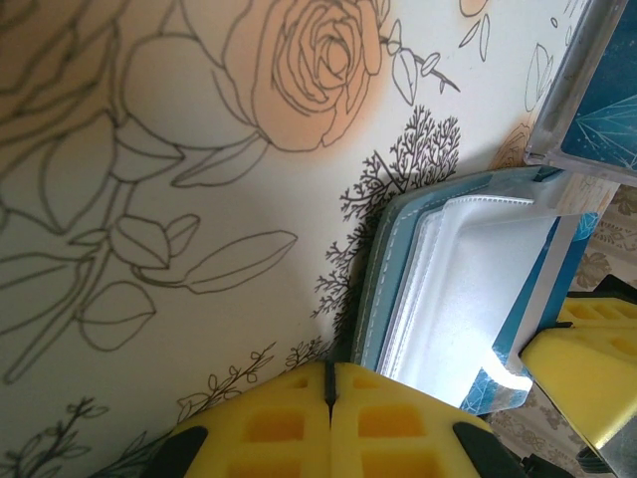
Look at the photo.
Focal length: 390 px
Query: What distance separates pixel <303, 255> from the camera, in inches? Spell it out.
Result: Three inches.
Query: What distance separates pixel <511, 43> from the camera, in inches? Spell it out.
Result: Four inches.
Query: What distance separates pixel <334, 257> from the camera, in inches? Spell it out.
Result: Three inches.
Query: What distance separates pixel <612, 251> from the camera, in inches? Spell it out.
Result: Twenty-six inches.
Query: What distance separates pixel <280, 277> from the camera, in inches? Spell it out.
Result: Three inches.
